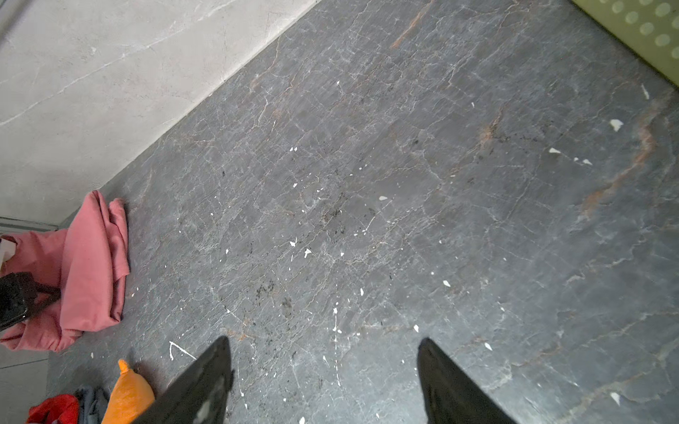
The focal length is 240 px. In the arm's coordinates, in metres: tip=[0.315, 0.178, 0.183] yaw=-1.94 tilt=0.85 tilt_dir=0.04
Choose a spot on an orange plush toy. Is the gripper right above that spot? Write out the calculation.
Orange plush toy: pixel (133, 398)
Going straight down, the gripper lands at: (390, 310)
Gap right in the image ≈ -0.330 m
Gap up in the image ≈ -0.106 m
Image right, in the arm's axes = (cos(yaw), sin(yaw)) = (cos(-1.94), sin(-1.94)) = (-0.361, -0.933)
Image up, in the arm's axes = (-sin(yaw), cos(yaw)) = (0.933, -0.361)
Move = gap right · image right + gap up · image up = -0.330 · (-0.361, -0.933) + (-0.106) · (0.933, -0.361) = (0.020, 0.346) m
New position = tip + move = (0.315, 0.178) + (0.020, 0.346) = (0.335, 0.524) m
Distance to move = √(0.020² + 0.346²) = 0.347 m
Lined up (within 0.02 m)? 0.347 ≥ 0.02, so no
